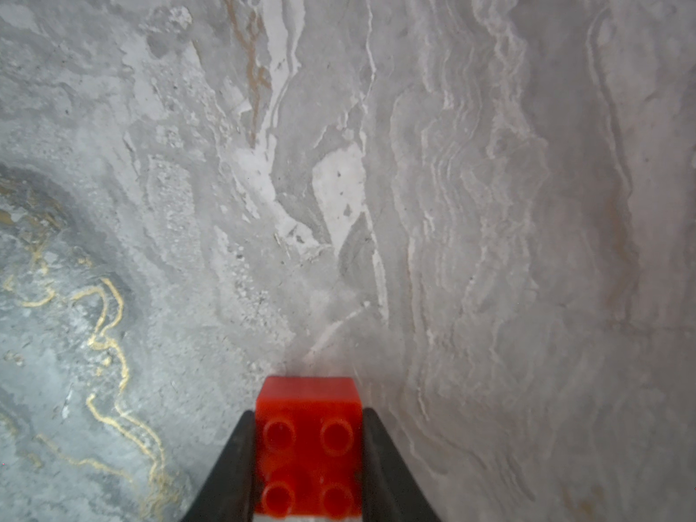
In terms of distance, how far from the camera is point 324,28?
0.376ft

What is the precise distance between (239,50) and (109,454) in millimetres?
150

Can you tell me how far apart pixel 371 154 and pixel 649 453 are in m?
0.140

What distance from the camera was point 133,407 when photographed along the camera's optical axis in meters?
0.100

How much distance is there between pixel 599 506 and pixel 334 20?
192mm

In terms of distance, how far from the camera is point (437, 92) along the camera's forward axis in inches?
4.65

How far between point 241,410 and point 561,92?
0.537 ft

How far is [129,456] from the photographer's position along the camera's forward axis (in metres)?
0.099

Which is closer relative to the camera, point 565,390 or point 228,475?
point 228,475

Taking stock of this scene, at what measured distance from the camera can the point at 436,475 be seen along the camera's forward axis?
0.111 metres

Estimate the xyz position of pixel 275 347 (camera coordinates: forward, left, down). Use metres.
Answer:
(0.107, 0.028, 0.030)

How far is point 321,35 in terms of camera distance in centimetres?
11.4

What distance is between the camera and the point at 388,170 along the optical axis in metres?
0.115

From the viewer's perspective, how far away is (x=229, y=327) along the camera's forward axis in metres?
0.105

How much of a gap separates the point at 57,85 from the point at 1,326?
89 mm

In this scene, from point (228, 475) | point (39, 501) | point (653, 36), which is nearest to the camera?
point (228, 475)

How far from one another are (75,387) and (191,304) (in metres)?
0.052

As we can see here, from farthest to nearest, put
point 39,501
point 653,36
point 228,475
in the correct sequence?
point 653,36, point 39,501, point 228,475

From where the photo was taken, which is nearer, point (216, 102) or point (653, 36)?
point (216, 102)

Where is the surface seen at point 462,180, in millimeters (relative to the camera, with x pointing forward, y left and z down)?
(118, -42, -28)

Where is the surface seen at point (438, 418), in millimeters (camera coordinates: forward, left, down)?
(112, -32, 53)

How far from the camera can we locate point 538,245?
0.392 feet
